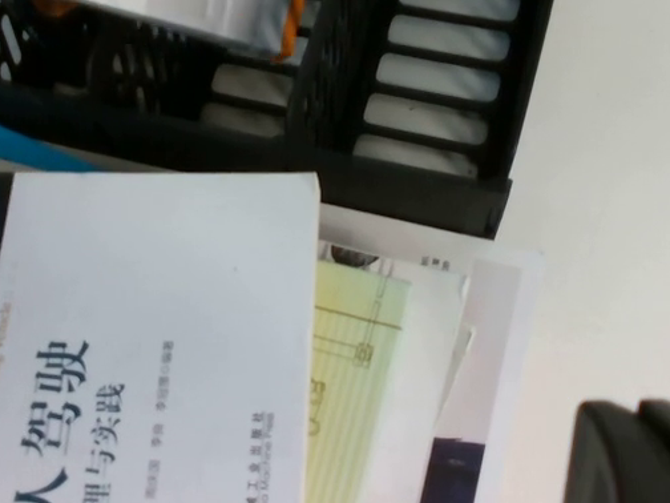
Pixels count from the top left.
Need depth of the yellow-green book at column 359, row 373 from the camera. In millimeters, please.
257
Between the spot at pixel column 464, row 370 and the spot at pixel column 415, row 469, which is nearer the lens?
spot at pixel column 415, row 469
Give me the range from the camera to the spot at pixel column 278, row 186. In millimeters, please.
266
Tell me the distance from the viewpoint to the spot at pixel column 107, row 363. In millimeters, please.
249
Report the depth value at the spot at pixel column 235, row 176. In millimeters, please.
268
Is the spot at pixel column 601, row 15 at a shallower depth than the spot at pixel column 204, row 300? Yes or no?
No.
